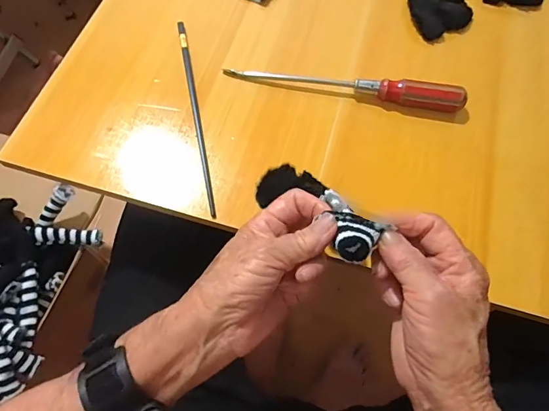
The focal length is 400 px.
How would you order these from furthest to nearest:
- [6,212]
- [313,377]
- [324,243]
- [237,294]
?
[313,377]
[6,212]
[324,243]
[237,294]

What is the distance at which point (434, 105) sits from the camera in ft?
1.314

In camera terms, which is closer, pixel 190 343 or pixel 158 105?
pixel 190 343

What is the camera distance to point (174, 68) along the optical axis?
0.427 meters

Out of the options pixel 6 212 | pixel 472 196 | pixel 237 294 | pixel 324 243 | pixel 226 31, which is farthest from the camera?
pixel 6 212

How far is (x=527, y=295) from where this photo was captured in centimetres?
33.7

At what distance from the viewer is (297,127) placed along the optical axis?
0.402 meters

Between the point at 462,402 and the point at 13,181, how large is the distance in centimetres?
65.3

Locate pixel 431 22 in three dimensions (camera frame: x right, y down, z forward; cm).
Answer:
(17.6, -20.6, 44.9)

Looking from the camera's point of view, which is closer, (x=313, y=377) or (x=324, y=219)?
(x=324, y=219)

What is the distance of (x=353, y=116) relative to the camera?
407mm

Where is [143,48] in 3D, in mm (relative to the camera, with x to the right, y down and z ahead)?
(-143, -172, 436)

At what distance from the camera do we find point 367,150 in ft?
1.288

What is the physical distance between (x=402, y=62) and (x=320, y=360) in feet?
1.823

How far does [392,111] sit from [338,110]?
0.181 ft

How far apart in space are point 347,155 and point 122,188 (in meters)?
0.214

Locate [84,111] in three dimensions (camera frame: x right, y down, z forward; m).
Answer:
(-0.189, -0.093, 0.397)

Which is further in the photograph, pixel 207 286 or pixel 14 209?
pixel 14 209

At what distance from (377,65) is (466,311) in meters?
0.294

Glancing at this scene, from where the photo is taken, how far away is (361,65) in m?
0.434

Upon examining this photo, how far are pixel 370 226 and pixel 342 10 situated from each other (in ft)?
1.026

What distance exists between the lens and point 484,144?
398 mm

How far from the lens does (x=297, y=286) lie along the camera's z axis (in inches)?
11.42
